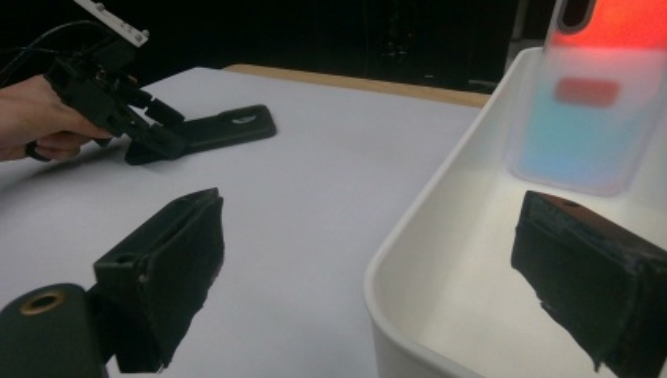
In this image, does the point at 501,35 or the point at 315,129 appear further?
the point at 501,35

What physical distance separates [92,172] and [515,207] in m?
0.408

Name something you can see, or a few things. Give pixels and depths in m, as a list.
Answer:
- tray [408,260]: 0.125 m

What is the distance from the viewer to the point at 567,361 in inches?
6.39

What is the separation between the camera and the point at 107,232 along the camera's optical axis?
276 mm

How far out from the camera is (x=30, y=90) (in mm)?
316

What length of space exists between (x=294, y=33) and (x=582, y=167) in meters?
1.476

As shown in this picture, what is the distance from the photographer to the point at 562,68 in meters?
0.250

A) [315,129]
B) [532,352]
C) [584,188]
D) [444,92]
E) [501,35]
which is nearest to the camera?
[532,352]

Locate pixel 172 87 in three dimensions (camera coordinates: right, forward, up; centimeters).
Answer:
(-27.1, 57.6, 17.0)

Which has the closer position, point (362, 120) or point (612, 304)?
point (612, 304)

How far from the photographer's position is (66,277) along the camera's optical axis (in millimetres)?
240

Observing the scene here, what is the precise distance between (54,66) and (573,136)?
0.438 meters

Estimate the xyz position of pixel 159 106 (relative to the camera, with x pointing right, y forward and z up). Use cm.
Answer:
(-20.7, 40.8, 9.8)

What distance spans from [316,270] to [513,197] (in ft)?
0.528

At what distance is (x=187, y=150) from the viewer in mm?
369

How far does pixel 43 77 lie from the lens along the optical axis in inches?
12.68

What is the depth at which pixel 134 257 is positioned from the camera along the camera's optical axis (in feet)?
0.203
